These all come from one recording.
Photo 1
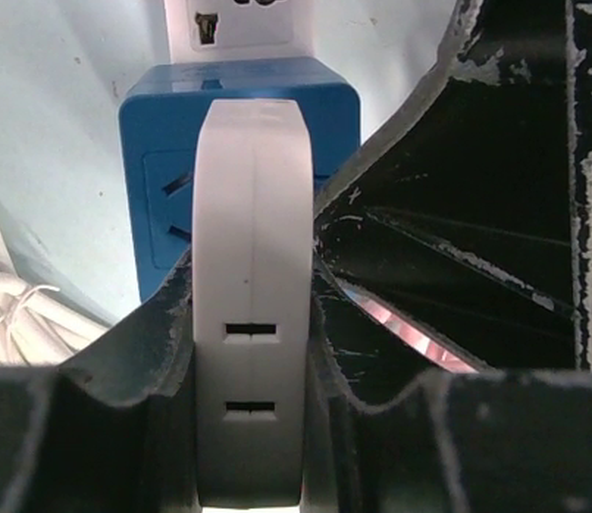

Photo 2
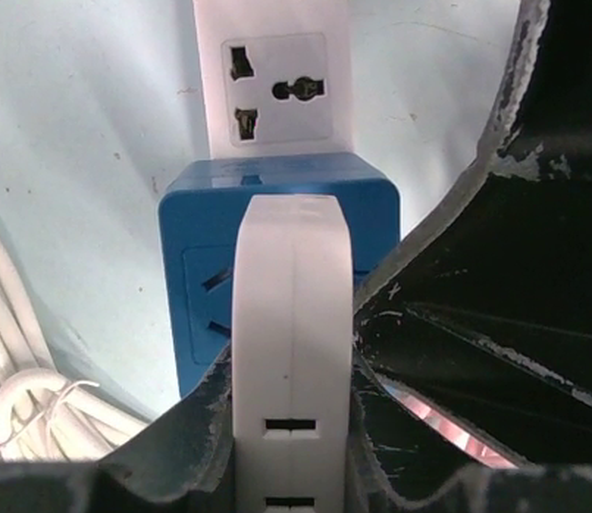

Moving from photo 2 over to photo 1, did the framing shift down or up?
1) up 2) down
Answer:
2
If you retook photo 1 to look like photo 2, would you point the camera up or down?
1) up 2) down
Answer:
1
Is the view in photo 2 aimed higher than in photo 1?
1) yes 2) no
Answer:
1
